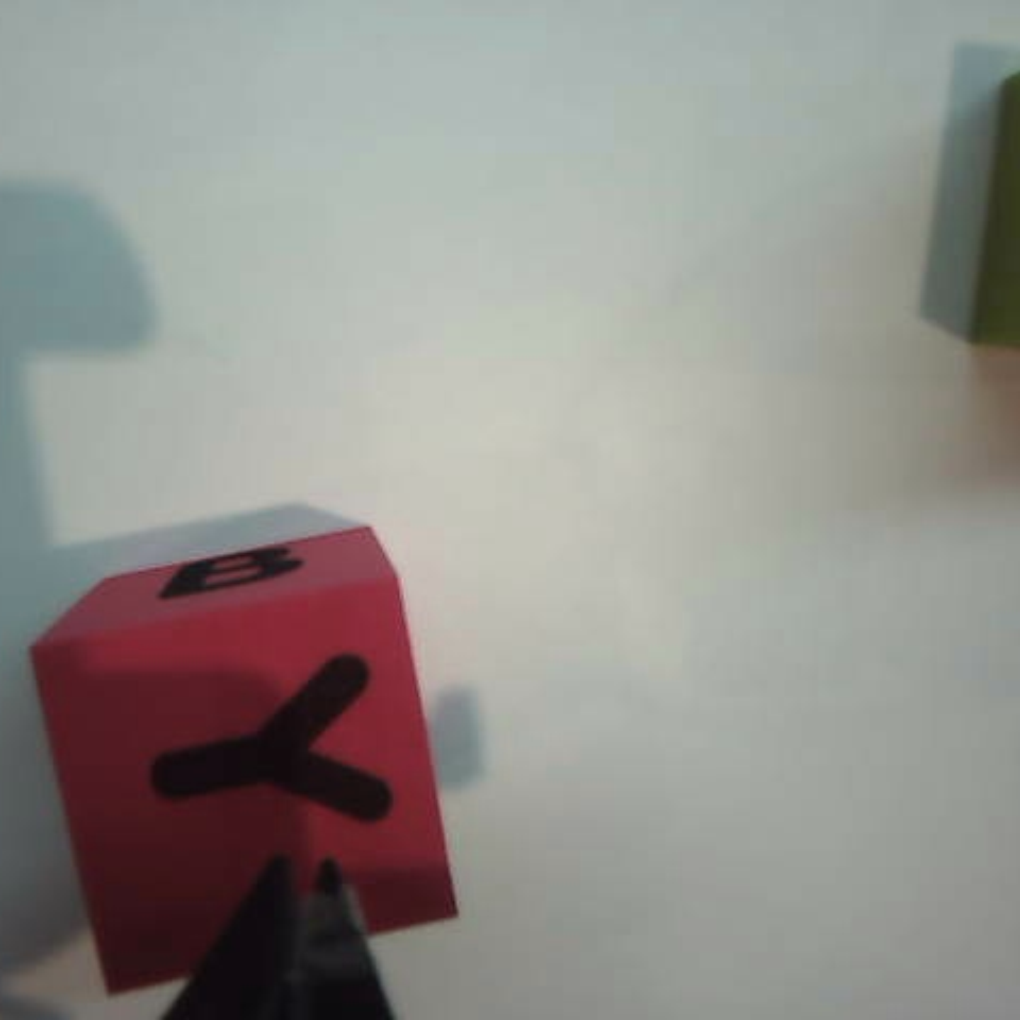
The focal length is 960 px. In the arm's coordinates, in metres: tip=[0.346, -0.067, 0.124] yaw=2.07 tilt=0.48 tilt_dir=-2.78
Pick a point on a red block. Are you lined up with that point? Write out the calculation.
Red block: pixel (232, 706)
Where the gripper would land: (307, 776)
Gap right in the picture ≈ -0.010 m
Gap up in the picture ≈ 0.010 m
Picture right, in the arm's axes = (cos(yaw), sin(yaw)) = (cos(2.07), sin(2.07)) = (-0.479, 0.878)
Picture up, in the arm's axes = (-sin(yaw), cos(yaw)) = (-0.878, -0.479)
Move = gap right × picture right + gap up × picture up = -0.010 × (-0.479, 0.878) + 0.010 × (-0.878, -0.479) = (-0.004, -0.014) m
Target = tip + move = (0.346, -0.067) + (-0.004, -0.014) = (0.342, -0.081) m
Length of the move = √((-0.004)² + (-0.014)²) = 0.015 m
Lined up (within 0.02 m)? 0.015 < 0.02, so yes
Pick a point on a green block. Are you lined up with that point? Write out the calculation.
Green block: pixel (1016, 298)
Where the gripper would land: (307, 776)
Gap right in the picture ≈ 0.128 m
Gap up in the picture ≈ 0.078 m
Picture right, in the arm's axes = (cos(yaw), sin(yaw)) = (cos(2.07), sin(2.07)) = (-0.479, 0.878)
Picture up, in the arm's axes = (-sin(yaw), cos(yaw)) = (-0.878, -0.479)
Move = gap right × picture right + gap up × picture up = 0.128 × (-0.479, 0.878) + 0.078 × (-0.878, -0.479) = (-0.130, 0.075) m
Target = tip + move = (0.346, -0.067) + (-0.130, 0.075) = (0.216, 0.008) m
Length of the move = √((-0.130)² + 0.075²) = 0.150 m
Lined up (within 0.02 m)? 0.150 ≥ 0.02, so no
